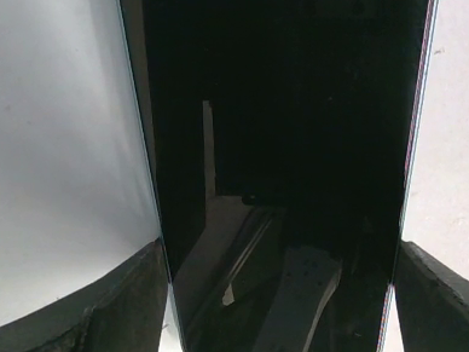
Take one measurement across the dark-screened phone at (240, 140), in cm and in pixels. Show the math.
True size ~ 6.9 cm
Endpoints: (145, 141), (412, 139)
Size in the image = sqrt((412 - 145)**2 + (141 - 139)**2) = 267 px
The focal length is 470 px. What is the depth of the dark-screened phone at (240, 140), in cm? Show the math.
Depth = focal length * true size / size in the image = 470 * 6.9 / 267 = 12.1 cm
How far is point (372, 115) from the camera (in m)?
0.119
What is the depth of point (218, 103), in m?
0.116
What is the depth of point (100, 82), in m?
0.116
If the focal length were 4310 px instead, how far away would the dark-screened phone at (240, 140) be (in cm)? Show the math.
Depth = focal length * true size / size in the image = 4310 * 6.9 / 267 = 111.4 cm
